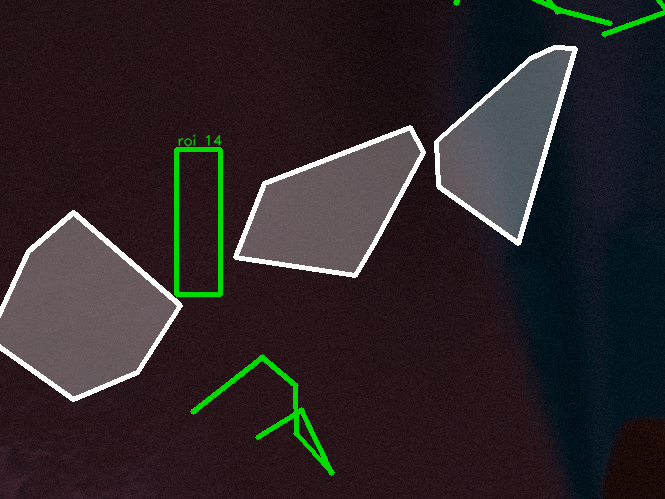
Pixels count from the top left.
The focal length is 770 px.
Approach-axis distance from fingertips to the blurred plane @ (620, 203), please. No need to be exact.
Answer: 0.09 meters
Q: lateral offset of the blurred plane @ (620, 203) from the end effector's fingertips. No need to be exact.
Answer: right: 0.09 meters
